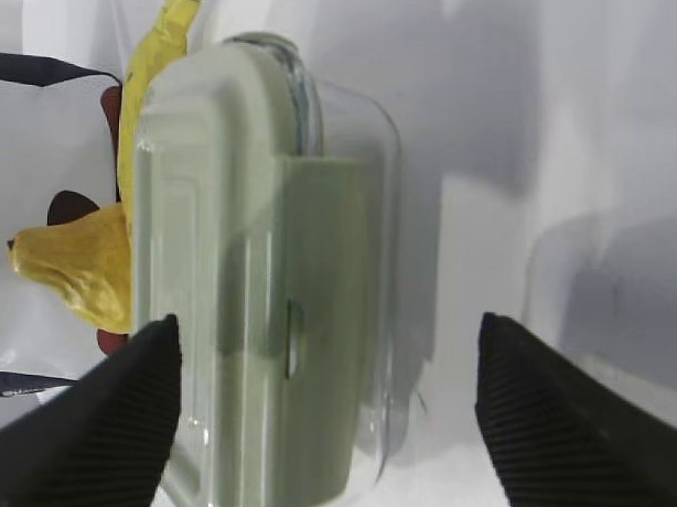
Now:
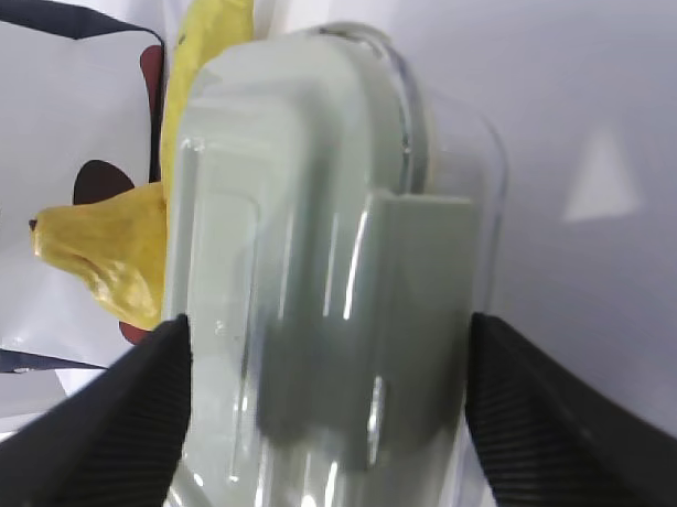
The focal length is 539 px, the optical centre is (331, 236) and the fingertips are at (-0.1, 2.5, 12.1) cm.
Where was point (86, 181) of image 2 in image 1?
[58, 209]
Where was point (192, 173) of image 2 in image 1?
[147, 170]
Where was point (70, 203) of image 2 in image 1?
[44, 225]
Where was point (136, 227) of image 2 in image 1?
[101, 241]
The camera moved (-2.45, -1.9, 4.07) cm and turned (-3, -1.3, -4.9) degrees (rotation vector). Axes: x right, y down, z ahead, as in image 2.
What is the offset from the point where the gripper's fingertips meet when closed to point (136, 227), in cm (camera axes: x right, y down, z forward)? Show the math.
Match in image 1: (101, 241)
Lens distortion: small
With the camera's turn undone = (101, 241) rotated by (3, 1.3, 4.9) degrees = (117, 194)
Shift in y = 194 - 227 = -33 px
Pixels from centre = 194 - 236 = -42 px
Depth = (focal length × move down - pixels from centre × move ahead) / shift = (539 × (-1.9) - (-42) × 4.07) / (-33) = (-1024.1 - (-170.94)) / (-33) = -853.16 / (-33) = 25.9 cm
Right of the camera = (x - centre x) × depth / focal length = (136 - 331) × 25.9 / 539 = -9.4 cm
Down from the camera = (y - centre y) × depth / focal length = (227 - 236) × 25.9 / 539 = -0.4 cm
Offset = (right, down, depth) - fingertips = (-9.4, -0.4, 25.9) - (-0.1, 2.5, 12.1) = (-9.3, -2.9, 13.8) cm
Between the fingers? no
